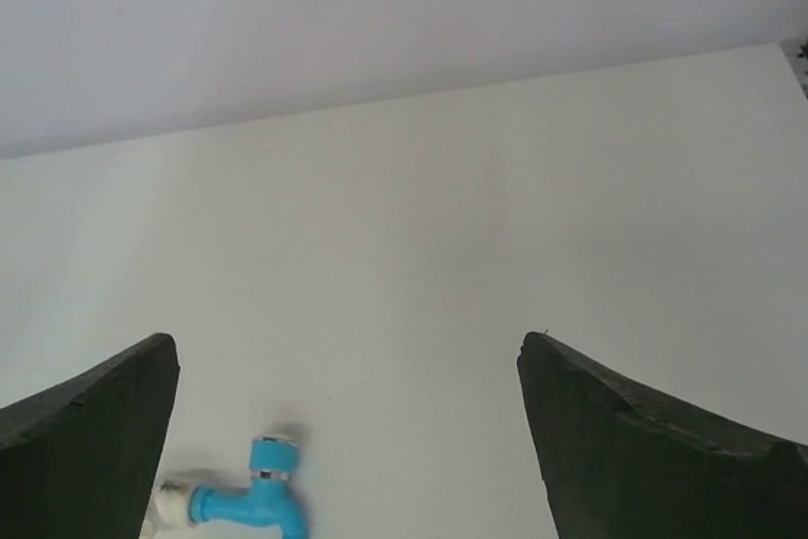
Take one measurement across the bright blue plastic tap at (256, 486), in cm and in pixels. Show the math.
True size ≈ 6.8 cm
Endpoints: (247, 524), (269, 436)
Apparent size = √((269 − 247)² + (524 − 436)²) = 91 px
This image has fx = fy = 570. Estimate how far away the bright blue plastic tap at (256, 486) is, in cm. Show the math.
Distance from the camera = focal length × true size ÷ apparent size = 570 × 6.8 ÷ 91 = 42.6 cm
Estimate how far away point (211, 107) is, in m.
0.785
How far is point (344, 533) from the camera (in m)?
0.436
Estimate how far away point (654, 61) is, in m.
0.626
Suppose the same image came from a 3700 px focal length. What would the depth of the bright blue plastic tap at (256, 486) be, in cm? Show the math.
Distance from the camera = focal length × true size ÷ apparent size = 3700 × 6.8 ÷ 91 = 276.5 cm
